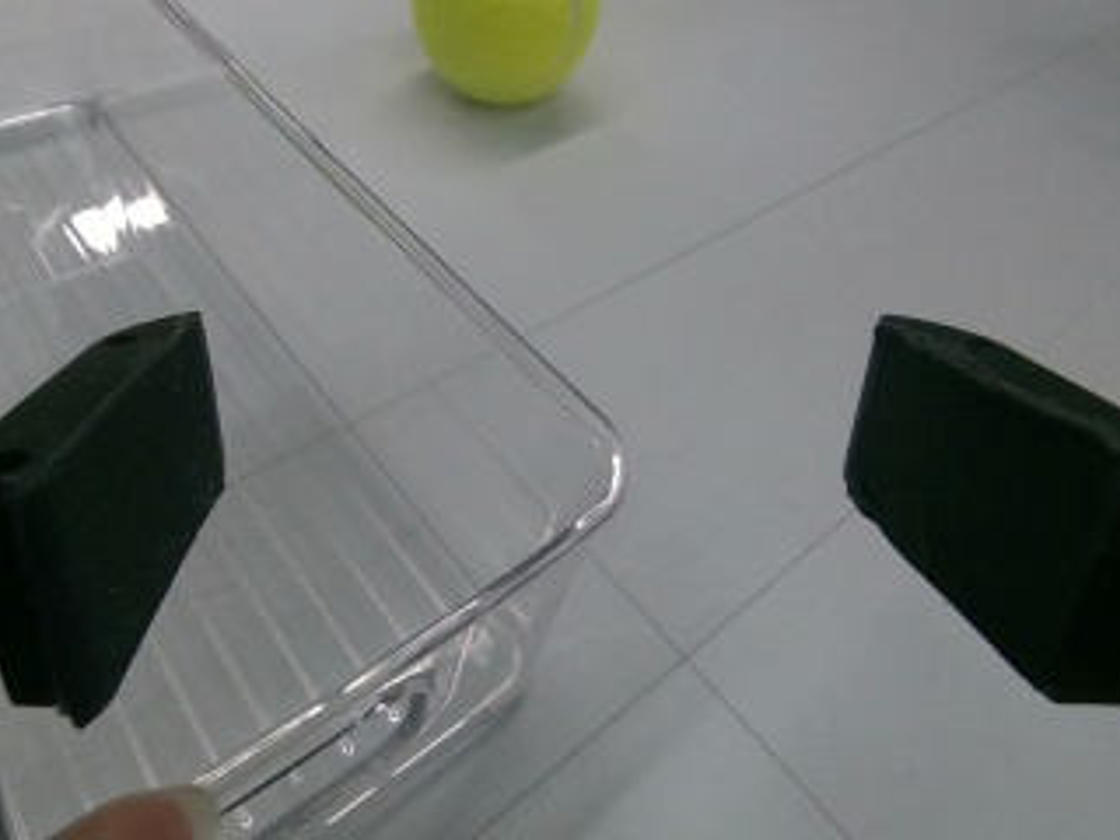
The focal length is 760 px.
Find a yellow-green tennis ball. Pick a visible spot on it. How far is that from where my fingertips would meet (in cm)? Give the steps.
Where the fingertips would meet: pixel (520, 387), depth ≈ 10.8 cm
Yellow-green tennis ball: pixel (505, 43), depth ≈ 25.1 cm
Ahead = object depth − fingertip depth = 25.1 − 10.8 = 14.3 cm
Right of the fingertips ≈ 0.2 cm
Down from the fingertips ≈ -12.0 cm
Total distance = √(ahead² + right² + down²) = √(14.3² + 0.2² + (-12.0)²) = 18.7 cm
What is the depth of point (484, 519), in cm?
17.5
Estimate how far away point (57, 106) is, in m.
0.264
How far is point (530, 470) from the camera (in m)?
0.186
